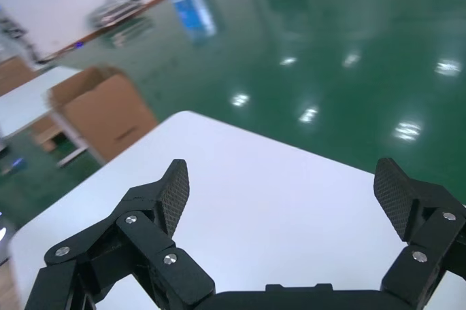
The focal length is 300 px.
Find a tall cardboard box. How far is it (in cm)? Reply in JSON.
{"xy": [98, 102], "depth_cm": 113.5}
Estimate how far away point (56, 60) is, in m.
5.478
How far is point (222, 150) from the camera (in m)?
0.729
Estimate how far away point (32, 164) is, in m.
2.840
